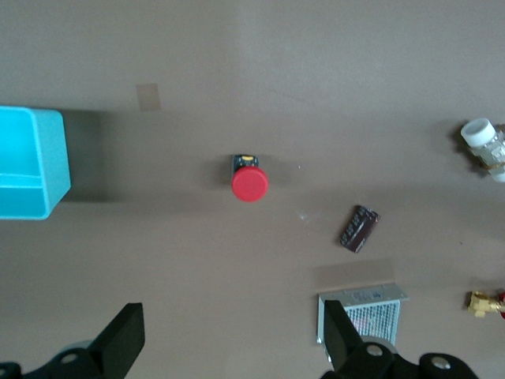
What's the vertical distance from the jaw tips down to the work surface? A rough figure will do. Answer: The drop is 24 cm.
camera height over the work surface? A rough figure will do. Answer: It's 38 cm up.
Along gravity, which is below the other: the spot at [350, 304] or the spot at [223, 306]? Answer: It's the spot at [223, 306].
